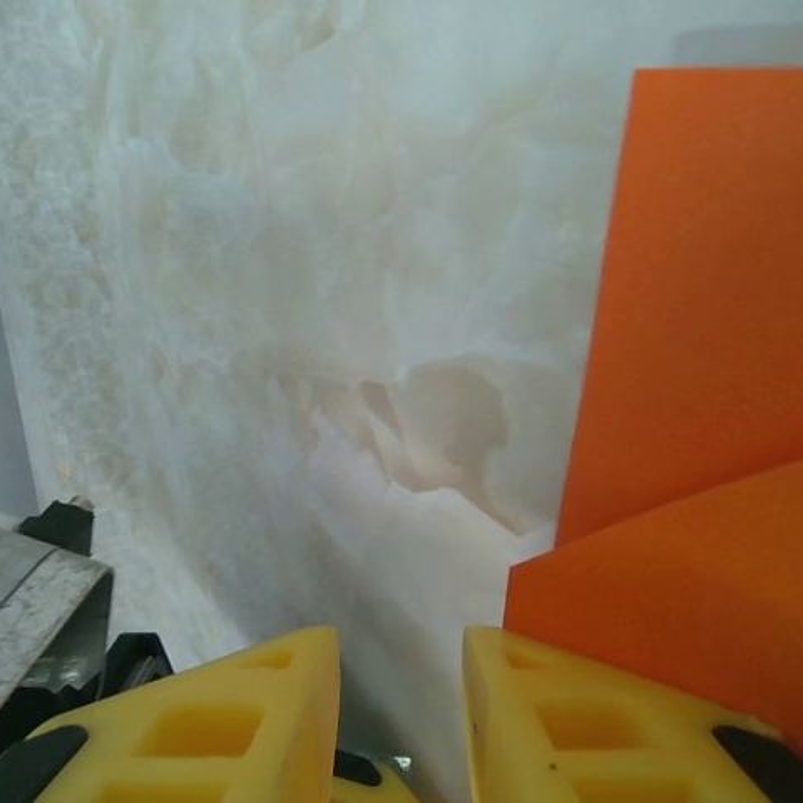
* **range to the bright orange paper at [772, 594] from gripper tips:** 5.0 cm
